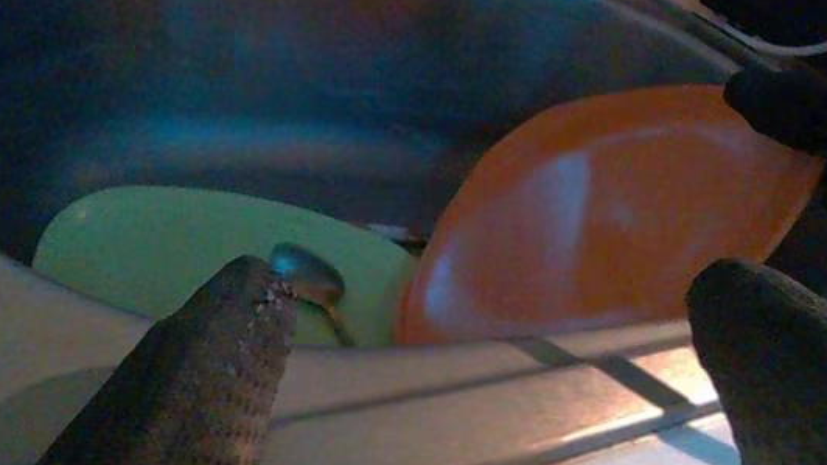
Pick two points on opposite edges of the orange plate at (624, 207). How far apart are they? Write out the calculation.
True span ≈ 20.0 cm
Endpoints: (435, 231), (815, 184)
Span in pixels = sqrt((815 - 435)^2 + (231 - 184)^2) = 383 px
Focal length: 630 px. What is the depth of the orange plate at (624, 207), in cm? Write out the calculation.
Depth = focal length * true span / span in pixels = 630 * 20.0 / 383 = 32.9 cm
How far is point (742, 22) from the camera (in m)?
0.54
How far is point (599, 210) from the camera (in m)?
0.34
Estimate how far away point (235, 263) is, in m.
0.09
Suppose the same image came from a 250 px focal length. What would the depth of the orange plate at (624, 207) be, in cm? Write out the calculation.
Depth = focal length * true span / span in pixels = 250 * 20.0 / 383 = 13.1 cm
